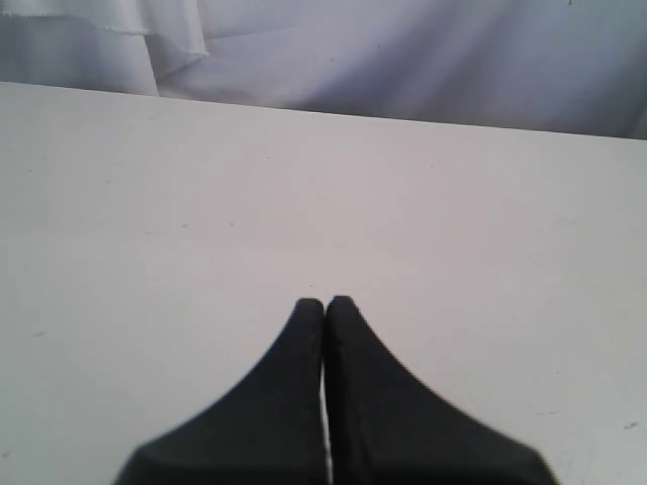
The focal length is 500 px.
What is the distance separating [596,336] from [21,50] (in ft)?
2.797

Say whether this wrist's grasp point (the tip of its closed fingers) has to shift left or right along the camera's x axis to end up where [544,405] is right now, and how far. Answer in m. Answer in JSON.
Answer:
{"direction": "right", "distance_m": 0.137}

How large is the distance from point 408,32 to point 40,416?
69.7cm

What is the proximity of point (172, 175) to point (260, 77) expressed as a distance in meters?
0.367

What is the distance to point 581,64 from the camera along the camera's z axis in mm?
800

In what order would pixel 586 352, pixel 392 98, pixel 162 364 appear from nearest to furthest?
pixel 162 364
pixel 586 352
pixel 392 98

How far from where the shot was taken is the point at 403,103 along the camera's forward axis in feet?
2.763

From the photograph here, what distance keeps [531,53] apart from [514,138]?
0.778 feet

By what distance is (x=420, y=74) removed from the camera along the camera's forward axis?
2.673 feet

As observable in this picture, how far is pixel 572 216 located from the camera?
19.52 inches

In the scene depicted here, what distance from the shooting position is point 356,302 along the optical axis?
1.243 ft

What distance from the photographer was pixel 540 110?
0.848m

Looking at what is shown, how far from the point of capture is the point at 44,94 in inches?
26.92

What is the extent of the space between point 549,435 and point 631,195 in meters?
0.348

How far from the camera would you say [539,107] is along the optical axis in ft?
2.771

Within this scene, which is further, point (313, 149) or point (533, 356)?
point (313, 149)

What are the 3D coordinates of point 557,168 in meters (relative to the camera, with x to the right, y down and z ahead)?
(0.273, -0.060, 0.582)

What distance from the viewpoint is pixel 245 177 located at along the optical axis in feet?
1.734

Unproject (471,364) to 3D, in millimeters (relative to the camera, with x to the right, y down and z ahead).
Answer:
(101, 97, 338)

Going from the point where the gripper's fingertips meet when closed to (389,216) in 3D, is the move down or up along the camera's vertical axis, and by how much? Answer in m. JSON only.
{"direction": "up", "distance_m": 0.035}

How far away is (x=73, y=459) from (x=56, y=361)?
0.245 feet

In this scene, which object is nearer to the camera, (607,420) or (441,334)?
(607,420)

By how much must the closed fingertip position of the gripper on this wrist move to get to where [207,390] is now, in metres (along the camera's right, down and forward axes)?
(-0.072, 0.074, 0.190)

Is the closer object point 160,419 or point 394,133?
point 160,419

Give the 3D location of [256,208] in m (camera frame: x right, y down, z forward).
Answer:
(-0.063, -0.011, 0.479)

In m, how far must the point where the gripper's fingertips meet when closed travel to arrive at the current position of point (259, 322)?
0.246

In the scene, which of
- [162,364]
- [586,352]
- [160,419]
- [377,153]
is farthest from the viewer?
[377,153]
